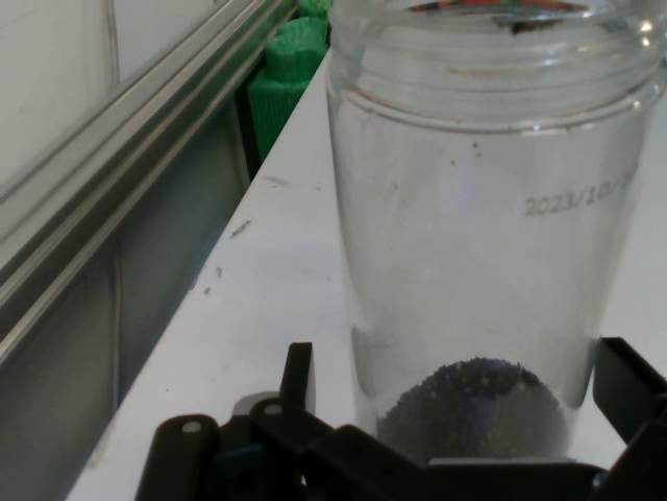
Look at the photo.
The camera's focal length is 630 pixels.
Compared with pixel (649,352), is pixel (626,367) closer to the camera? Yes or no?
yes
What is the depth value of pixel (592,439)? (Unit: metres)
0.241 meters
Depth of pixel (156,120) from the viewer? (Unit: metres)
0.548 meters
